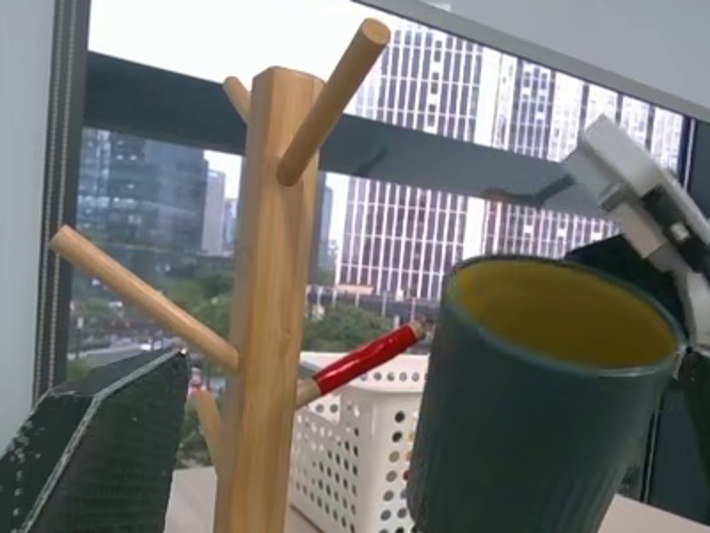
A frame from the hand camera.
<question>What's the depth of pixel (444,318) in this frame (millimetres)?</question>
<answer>223 millimeters</answer>
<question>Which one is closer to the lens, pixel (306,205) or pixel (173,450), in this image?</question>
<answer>Pixel (173,450)</answer>
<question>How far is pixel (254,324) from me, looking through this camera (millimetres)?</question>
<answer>232 millimeters</answer>
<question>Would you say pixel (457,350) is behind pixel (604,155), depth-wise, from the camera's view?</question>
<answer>No</answer>
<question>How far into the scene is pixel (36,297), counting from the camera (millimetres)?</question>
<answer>690 millimeters</answer>
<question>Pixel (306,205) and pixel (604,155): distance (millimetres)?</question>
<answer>107 millimeters</answer>
